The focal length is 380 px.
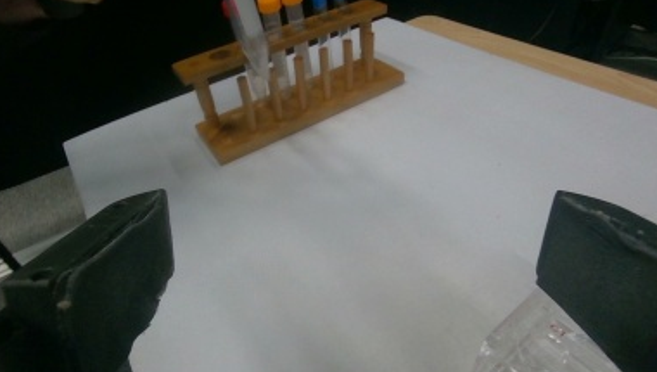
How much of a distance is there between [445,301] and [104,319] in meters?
0.223

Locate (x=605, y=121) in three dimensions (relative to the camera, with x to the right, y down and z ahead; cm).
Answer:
(26.7, -6.2, 36.8)

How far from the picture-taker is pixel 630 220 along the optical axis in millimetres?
70

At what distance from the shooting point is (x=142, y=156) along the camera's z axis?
39.1 cm

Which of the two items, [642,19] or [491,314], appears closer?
[491,314]

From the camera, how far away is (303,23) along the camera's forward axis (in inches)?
14.86

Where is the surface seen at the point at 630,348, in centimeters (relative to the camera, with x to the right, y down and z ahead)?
(5.3, 2.8, 6.7)

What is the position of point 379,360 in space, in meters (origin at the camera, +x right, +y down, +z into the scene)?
(0.030, 0.102, 0.222)

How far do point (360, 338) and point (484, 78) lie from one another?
0.349 m

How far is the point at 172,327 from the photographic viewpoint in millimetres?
246

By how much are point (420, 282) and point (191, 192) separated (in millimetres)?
216

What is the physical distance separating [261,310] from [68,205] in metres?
1.368

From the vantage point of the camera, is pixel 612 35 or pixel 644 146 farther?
pixel 612 35

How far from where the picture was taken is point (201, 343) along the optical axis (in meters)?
0.237

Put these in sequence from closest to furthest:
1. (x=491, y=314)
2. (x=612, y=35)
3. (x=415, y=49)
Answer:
1. (x=491, y=314)
2. (x=415, y=49)
3. (x=612, y=35)

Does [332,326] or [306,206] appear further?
[306,206]

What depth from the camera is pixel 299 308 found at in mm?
250

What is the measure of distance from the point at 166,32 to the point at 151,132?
2.451ft

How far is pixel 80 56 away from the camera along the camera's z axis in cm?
99.1

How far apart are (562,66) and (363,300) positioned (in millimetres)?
432

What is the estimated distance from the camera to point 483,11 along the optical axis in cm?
145.9

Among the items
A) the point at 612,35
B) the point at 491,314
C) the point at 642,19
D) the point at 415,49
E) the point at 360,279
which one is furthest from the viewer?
the point at 642,19

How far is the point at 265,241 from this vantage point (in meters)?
0.294
